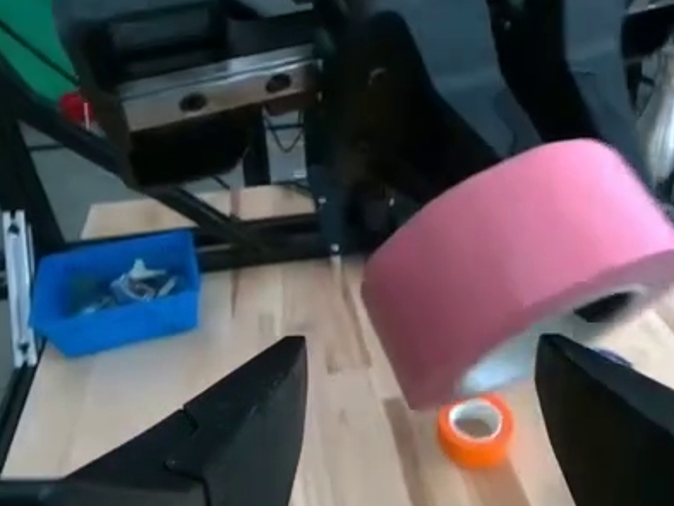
[INFO] the point at (x=163, y=165) distance from viewpoint: 14.7 cm
[INFO] far object the point at (x=671, y=474) vs the point at (x=532, y=26): the point at (x=532, y=26)
[INFO] closest to lens, the point at (x=587, y=354) or the point at (x=642, y=12): the point at (x=587, y=354)
[INFO] the point at (x=469, y=148) z-depth: 11.8 cm
[INFO] depth to the point at (x=117, y=136): 12.5 cm
[INFO] line length the point at (x=671, y=474) to the point at (x=163, y=165): 12.9 cm
